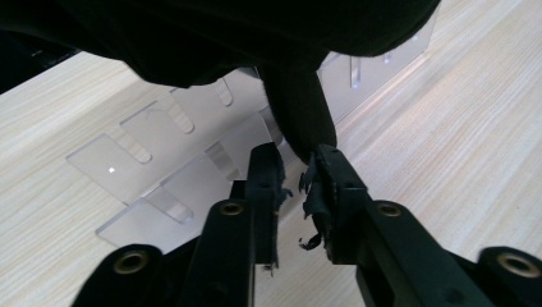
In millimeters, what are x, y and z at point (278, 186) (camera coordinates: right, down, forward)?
(2, 10, 90)

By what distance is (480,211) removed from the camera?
0.584 ft

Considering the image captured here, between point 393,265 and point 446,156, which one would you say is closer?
point 393,265

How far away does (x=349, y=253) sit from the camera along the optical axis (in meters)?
0.08

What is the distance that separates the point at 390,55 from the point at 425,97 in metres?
0.05

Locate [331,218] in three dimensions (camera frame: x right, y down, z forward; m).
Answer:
(0.018, 0.019, 0.081)

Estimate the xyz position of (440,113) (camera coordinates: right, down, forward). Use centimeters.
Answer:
(14.0, -3.4, 22.9)

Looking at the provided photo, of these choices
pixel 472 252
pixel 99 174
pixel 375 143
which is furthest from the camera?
pixel 375 143

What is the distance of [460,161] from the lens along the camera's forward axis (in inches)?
7.91

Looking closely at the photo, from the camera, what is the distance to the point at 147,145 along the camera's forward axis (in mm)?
200

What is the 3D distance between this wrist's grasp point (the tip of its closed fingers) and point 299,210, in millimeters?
94

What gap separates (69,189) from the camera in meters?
0.25

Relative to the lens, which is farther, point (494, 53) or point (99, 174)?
point (494, 53)

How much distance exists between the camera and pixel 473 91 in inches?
9.30

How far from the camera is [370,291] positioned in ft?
0.23

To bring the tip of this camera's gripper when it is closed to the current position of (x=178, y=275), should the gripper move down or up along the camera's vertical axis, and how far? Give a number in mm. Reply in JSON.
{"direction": "down", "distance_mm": 21}

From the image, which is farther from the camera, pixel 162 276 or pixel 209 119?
pixel 209 119

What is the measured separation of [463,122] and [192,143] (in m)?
0.22

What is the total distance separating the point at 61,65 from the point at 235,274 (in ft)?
1.59

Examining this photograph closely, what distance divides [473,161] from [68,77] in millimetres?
475

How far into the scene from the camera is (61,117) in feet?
1.07

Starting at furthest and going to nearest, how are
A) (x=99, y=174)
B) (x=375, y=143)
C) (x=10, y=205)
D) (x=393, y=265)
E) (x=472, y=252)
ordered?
(x=10, y=205)
(x=375, y=143)
(x=99, y=174)
(x=472, y=252)
(x=393, y=265)

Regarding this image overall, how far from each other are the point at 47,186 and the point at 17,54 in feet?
6.01

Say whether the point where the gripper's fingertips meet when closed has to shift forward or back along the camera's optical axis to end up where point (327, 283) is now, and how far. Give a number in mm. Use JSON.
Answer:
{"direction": "forward", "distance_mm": 57}

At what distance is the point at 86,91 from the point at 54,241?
203mm

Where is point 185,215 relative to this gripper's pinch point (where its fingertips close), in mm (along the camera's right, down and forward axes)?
(-63, 31, 59)

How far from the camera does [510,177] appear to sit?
18.7cm
